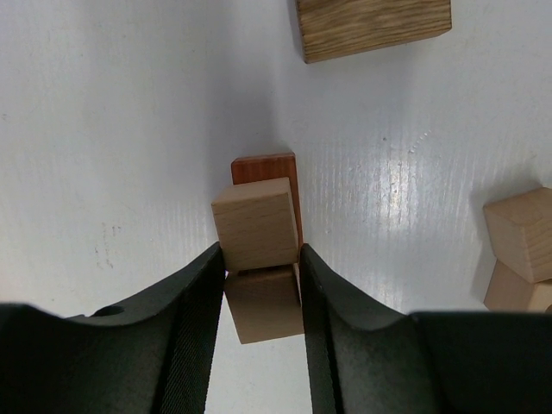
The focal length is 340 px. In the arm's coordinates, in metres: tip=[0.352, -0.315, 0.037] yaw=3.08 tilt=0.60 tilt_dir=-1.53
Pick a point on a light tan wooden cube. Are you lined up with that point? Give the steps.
Light tan wooden cube: pixel (263, 295)
Where the gripper would land if it went straight down: (261, 249)
Error right in the picture ≈ 0.003 m
Error up in the picture ≈ -0.012 m
Picture right, in the arm's axes = (cos(yaw), sin(yaw)) = (cos(3.08), sin(3.08)) = (-0.998, 0.062)
Picture up, in the arm's axes = (-sin(yaw), cos(yaw)) = (-0.062, -0.998)
Move = error right × picture right + error up × picture up = 0.003 × (-0.998, 0.062) + (-0.012) × (-0.062, -0.998) = (-0.002, 0.012) m
Target = tip + move = (0.352, -0.315) + (-0.002, 0.012) = (0.350, -0.303) m
Length of the move = √((-0.002)² + 0.012²) = 0.012 m
Lined up (within 0.02 m)? 0.012 < 0.02, so yes
